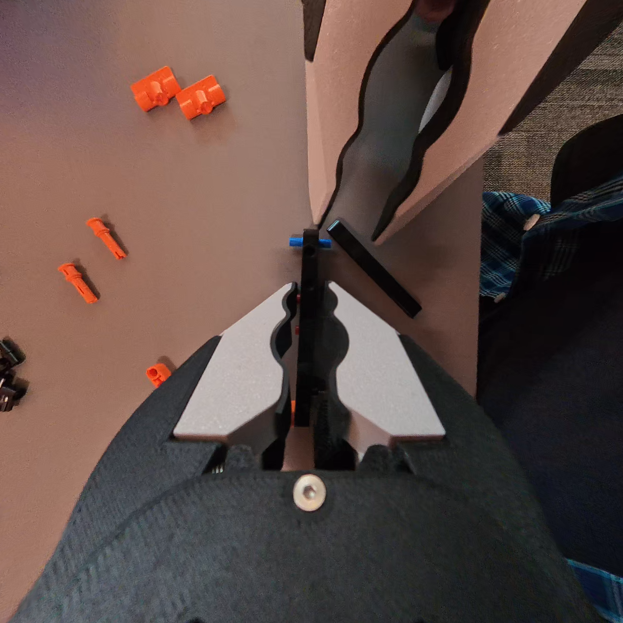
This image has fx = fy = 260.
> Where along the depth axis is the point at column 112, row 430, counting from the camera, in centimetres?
about 15.8 centimetres
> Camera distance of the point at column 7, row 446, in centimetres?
about 15.7 centimetres
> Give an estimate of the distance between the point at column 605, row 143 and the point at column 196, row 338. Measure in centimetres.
about 26.5 centimetres
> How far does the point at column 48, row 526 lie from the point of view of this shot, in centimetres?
about 16.0 centimetres
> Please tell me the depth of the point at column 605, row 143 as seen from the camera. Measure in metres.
about 0.152 metres
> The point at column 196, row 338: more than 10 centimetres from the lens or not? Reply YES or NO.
YES
